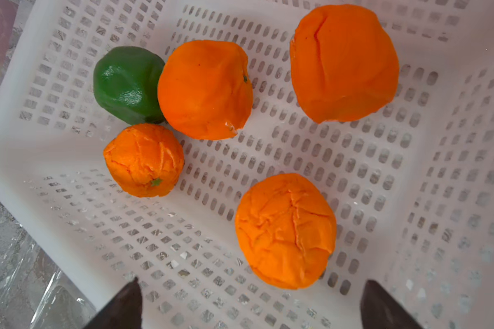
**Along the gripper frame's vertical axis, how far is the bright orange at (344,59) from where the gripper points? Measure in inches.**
Shift 2.1 in up.

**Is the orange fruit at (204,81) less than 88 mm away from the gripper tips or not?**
no

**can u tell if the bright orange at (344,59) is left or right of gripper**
For the bright orange at (344,59), it's right.

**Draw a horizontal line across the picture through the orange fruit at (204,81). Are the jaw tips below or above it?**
In the picture, the jaw tips are below the orange fruit at (204,81).

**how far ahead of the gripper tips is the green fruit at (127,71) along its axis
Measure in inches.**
Around 6.6 in forward.

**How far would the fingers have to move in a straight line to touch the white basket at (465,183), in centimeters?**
About 13.4 cm straight-line.

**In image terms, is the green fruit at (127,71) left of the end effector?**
yes

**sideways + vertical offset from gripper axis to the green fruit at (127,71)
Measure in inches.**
Shift 4.0 in left and 1.3 in up.

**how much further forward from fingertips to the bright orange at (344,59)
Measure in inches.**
Approximately 4.5 in.

